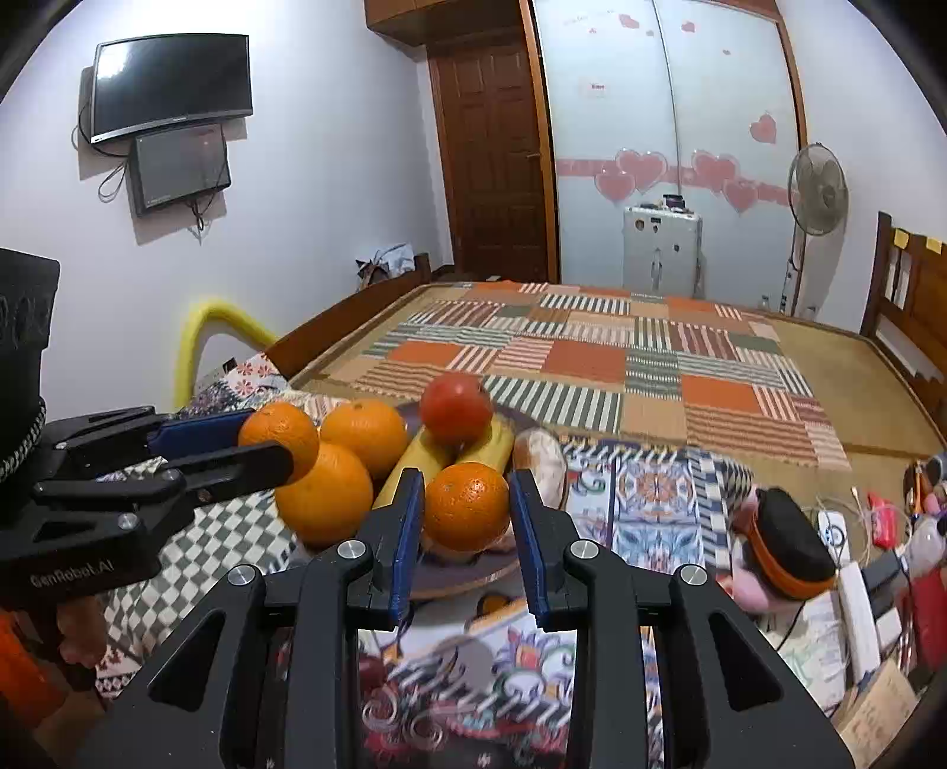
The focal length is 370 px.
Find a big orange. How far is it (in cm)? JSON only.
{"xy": [468, 497], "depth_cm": 11.4}
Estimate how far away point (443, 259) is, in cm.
287.6
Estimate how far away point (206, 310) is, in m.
1.106
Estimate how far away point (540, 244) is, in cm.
249.5
